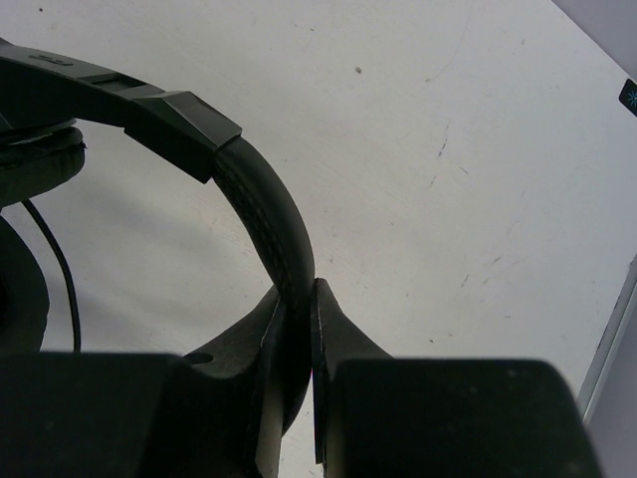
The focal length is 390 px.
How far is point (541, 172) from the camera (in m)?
0.422
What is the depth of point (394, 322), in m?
0.369
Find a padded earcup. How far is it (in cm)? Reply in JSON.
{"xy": [34, 166], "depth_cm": 10.7}
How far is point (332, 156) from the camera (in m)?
0.358
